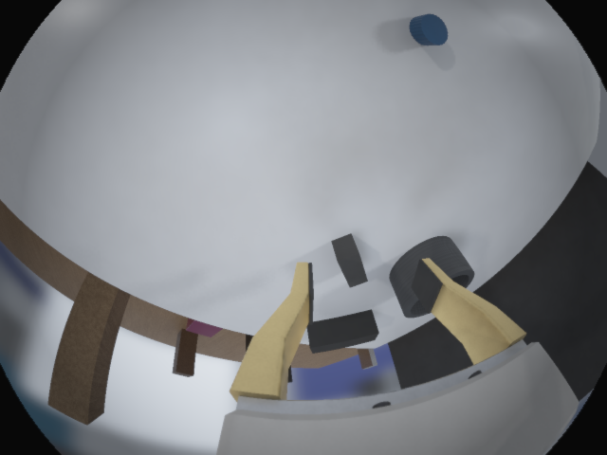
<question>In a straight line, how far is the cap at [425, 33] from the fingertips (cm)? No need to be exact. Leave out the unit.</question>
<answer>15</answer>
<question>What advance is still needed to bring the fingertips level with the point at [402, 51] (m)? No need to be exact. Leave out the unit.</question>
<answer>0.01</answer>
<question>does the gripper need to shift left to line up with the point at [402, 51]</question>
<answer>No.</answer>
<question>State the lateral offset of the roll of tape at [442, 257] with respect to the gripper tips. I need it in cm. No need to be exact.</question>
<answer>10 to the right</answer>
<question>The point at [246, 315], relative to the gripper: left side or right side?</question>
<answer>left</answer>
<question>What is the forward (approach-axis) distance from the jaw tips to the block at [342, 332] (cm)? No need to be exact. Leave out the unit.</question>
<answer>9</answer>
